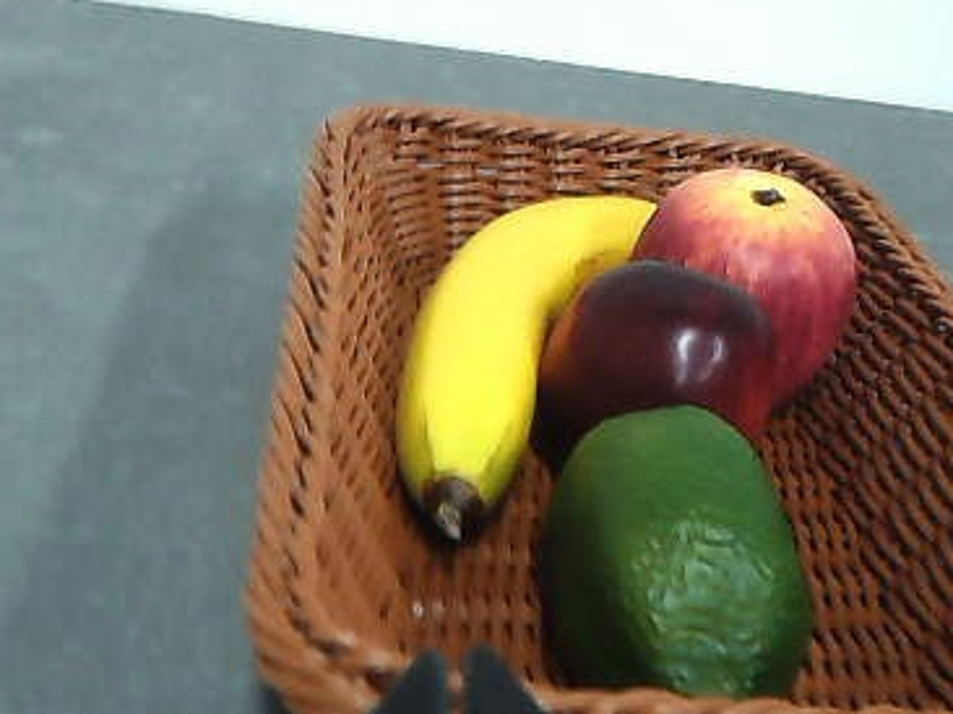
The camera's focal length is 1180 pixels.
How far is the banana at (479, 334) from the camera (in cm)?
34.5
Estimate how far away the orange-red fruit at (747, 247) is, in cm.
35.6
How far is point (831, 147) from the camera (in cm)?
66.2
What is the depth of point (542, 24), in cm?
72.4
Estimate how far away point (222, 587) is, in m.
0.303
